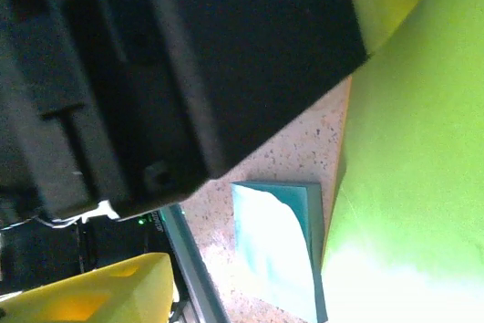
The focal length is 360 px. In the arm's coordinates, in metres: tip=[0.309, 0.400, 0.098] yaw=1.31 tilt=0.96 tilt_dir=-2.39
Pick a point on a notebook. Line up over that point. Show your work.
Notebook: at (454, 143)
Spot straight below the gripper: (438, 218)
Gap right in the image ≈ 0.006 m
Gap up in the image ≈ 0.031 m
Image right, in the arm's axes = (cos(yaw), sin(yaw)) = (cos(1.31), sin(1.31)) = (0.258, 0.966)
Image up, in the arm's axes = (-sin(yaw), cos(yaw)) = (-0.966, 0.258)
Move = gap right × image right + gap up × image up = 0.006 × (0.258, 0.966) + 0.031 × (-0.966, 0.258) = (-0.028, 0.014) m
Target = tip + move = (0.309, 0.400) + (-0.028, 0.014) = (0.281, 0.414) m
Length of the move = √((-0.028)² + 0.014²) = 0.031 m
Already lined up (within 0.02 m)? 0.031 ≥ 0.02, so no
